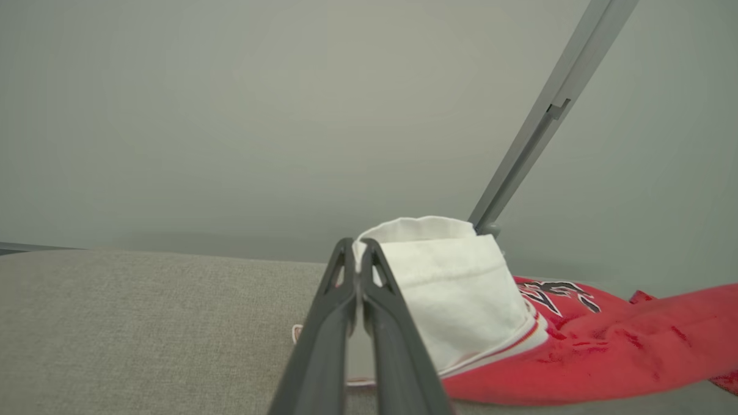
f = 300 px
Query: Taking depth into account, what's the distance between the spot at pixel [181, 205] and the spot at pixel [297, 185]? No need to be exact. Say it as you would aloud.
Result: Two hundred nine millimetres
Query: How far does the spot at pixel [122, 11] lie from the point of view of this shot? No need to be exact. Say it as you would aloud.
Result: Three hundred forty-four millimetres
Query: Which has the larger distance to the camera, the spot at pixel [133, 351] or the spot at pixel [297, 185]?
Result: The spot at pixel [297, 185]
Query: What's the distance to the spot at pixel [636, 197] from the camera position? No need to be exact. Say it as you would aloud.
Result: Six hundred forty-six millimetres
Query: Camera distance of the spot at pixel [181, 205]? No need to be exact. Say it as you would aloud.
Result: Five hundred twenty-two millimetres
